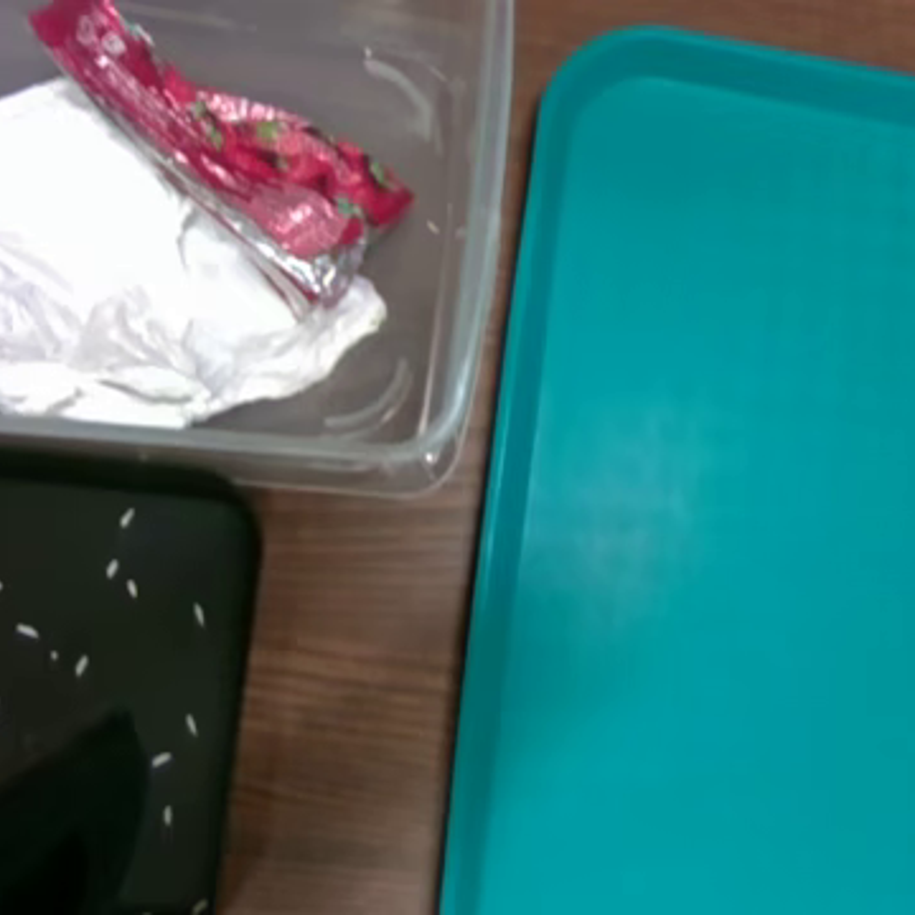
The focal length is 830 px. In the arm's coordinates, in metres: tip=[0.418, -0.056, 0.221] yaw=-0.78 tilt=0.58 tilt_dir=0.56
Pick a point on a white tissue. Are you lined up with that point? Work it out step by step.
White tissue: at (19, 265)
Where the gripper would land: (451, 610)
Gap right in the picture ≈ -0.150 m
Gap up in the picture ≈ 0.117 m
Picture right, in the arm's axes = (cos(yaw), sin(yaw)) = (cos(-0.78), sin(-0.78)) = (0.711, -0.703)
Picture up, in the arm's axes = (-sin(yaw), cos(yaw)) = (0.703, 0.711)
Move = gap right · picture right + gap up · picture up = -0.150 · (0.711, -0.703) + 0.117 · (0.703, 0.711) = (-0.024, 0.189) m
New position = tip + move = (0.418, -0.056) + (-0.024, 0.189) = (0.394, 0.133) m
Distance to move = √((-0.024)² + 0.189²) = 0.191 m
Lined up (within 0.02 m)? 0.191 ≥ 0.02, so no
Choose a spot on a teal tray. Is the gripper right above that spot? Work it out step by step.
Teal tray: at (842, 542)
Where the gripper would land: (451, 610)
Gap right in the picture ≈ 0.159 m
Gap up in the picture ≈ 0.028 m
Picture right, in the arm's axes = (cos(yaw), sin(yaw)) = (cos(-0.78), sin(-0.78)) = (0.711, -0.703)
Picture up, in the arm's axes = (-sin(yaw), cos(yaw)) = (0.703, 0.711)
Move = gap right · picture right + gap up · picture up = 0.159 · (0.711, -0.703) + 0.028 · (0.703, 0.711) = (0.133, -0.092) m
New position = tip + move = (0.418, -0.056) + (0.133, -0.092) = (0.551, -0.148) m
Distance to move = √(0.133² + (-0.092)²) = 0.162 m
Lined up (within 0.02 m)? 0.162 ≥ 0.02, so no
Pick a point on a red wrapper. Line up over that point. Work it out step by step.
Red wrapper: at (296, 189)
Where the gripper would land: (451, 610)
Gap right in the picture ≈ -0.059 m
Gap up in the picture ≈ 0.147 m
Picture right, in the arm's axes = (cos(yaw), sin(yaw)) = (cos(-0.78), sin(-0.78)) = (0.711, -0.703)
Picture up, in the arm's axes = (-sin(yaw), cos(yaw)) = (0.703, 0.711)
Move = gap right · picture right + gap up · picture up = -0.059 · (0.711, -0.703) + 0.147 · (0.703, 0.711) = (0.061, 0.146) m
New position = tip + move = (0.418, -0.056) + (0.061, 0.146) = (0.479, 0.090) m
Distance to move = √(0.061² + 0.146²) = 0.158 m
Lined up before the move (within 0.02 m)? 0.158 ≥ 0.02, so no
